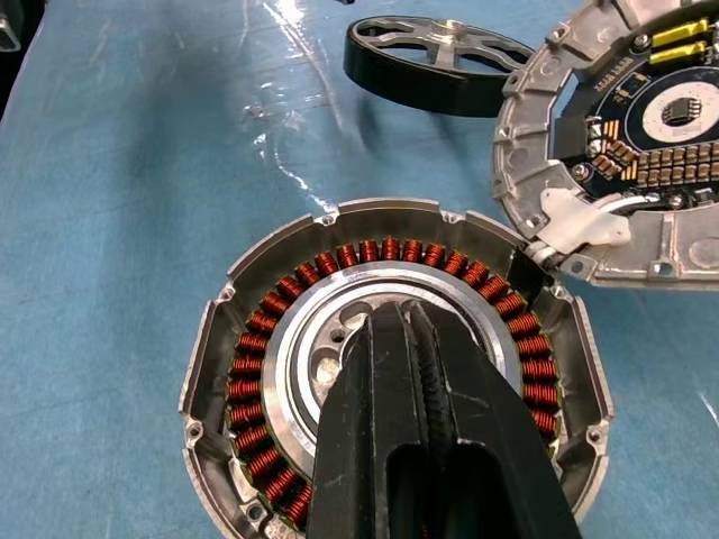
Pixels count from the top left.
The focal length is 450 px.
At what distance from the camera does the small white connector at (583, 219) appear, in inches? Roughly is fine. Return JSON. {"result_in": 4}
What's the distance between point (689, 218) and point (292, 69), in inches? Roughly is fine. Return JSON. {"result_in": 7}
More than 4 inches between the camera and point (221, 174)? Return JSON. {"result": true}
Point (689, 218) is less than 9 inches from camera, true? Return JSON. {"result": true}
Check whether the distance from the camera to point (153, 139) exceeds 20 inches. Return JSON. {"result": false}
